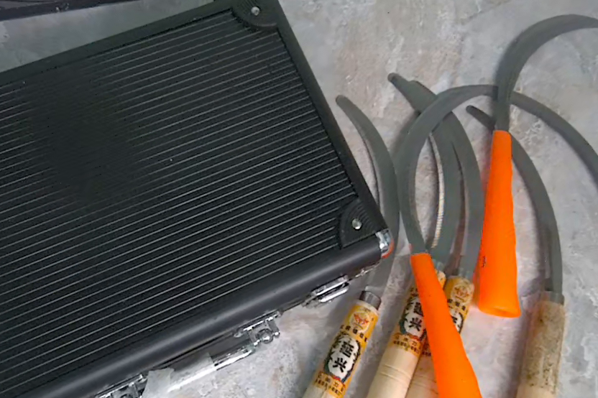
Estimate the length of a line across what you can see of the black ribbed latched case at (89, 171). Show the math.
Real size ~ 20.3 cm
Endpoints: (43, 59), (167, 361)
Size in the image = sqrt((167 - 43)**2 + (361 - 59)**2) = 326 px
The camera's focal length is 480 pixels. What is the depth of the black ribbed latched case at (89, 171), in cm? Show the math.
Distance = focal length * real size / size in the image = 480 * 20.3 / 326 = 29.9 cm
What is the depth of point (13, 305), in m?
0.282
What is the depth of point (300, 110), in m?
0.330
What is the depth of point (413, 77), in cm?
41.8
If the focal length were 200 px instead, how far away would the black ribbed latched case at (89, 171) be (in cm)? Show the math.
Distance = focal length * real size / size in the image = 200 * 20.3 / 326 = 12.5 cm
